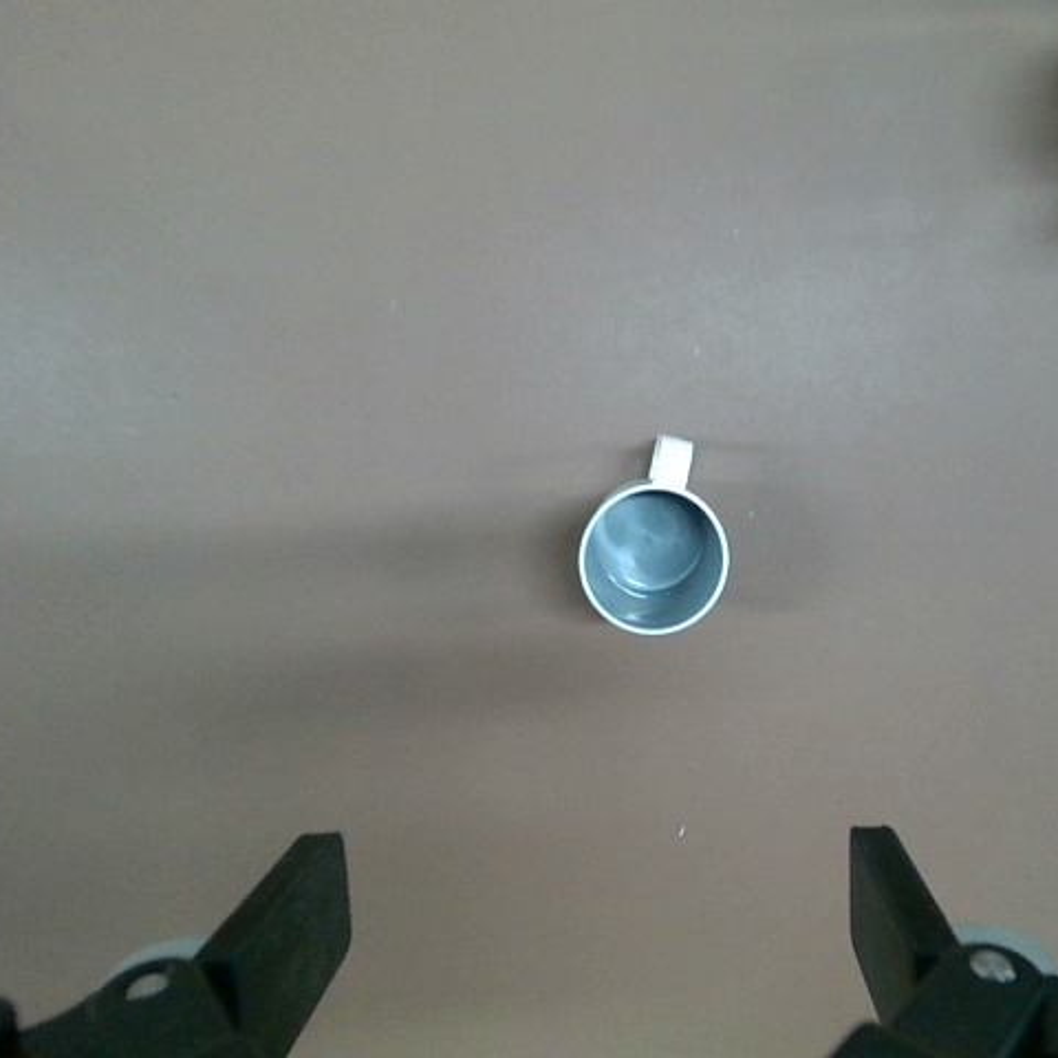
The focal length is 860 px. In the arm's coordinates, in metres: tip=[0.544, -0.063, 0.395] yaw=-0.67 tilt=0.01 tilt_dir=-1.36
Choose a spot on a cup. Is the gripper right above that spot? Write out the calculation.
Cup: at (655, 552)
Where the gripper would land: (628, 550)
Error right in the picture ≈ 0.017 m
Error up in the picture ≈ -0.001 m
Picture right, in the arm's axes = (cos(yaw), sin(yaw)) = (cos(-0.67), sin(-0.67)) = (0.784, -0.621)
Picture up, in the arm's axes = (-sin(yaw), cos(yaw)) = (0.621, 0.784)
Move = error right * picture right + error up * picture up = 0.017 * (0.784, -0.621) + (-0.001) * (0.621, 0.784) = (0.013, -0.011) m
Goal = tip + move = (0.544, -0.063) + (0.013, -0.011) = (0.557, -0.074) m
Length of the move = sqrt(0.013^2 + (-0.011)^2) = 0.017 m
Lined up (within 0.02 m)? 0.017 < 0.02, so yes
